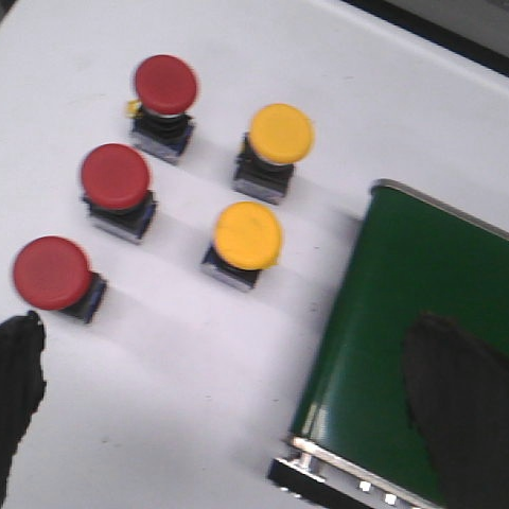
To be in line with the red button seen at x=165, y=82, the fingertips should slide 3.3 cm left.
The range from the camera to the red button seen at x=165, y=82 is 30.6 cm.
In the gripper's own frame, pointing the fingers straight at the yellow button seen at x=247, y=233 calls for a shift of 1.3 cm right and 2.8 cm down.
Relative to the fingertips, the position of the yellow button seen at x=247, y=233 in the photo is higher.
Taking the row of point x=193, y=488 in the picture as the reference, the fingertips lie above it.
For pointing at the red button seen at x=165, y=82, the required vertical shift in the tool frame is up.
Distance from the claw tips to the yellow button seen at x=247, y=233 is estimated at 17.1 cm.
